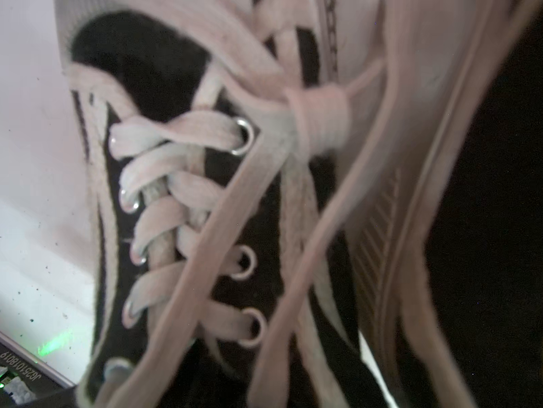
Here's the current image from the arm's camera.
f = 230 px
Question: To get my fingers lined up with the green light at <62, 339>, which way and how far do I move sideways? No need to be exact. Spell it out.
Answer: Left: one hundred sixty-four millimetres

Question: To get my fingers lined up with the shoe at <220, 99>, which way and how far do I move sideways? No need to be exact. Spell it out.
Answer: Left: ten millimetres

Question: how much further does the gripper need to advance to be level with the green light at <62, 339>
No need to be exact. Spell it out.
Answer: Fifty-eight millimetres

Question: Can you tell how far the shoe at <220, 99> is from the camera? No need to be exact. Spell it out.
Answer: Fifty-five millimetres

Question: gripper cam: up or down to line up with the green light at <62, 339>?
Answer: Down

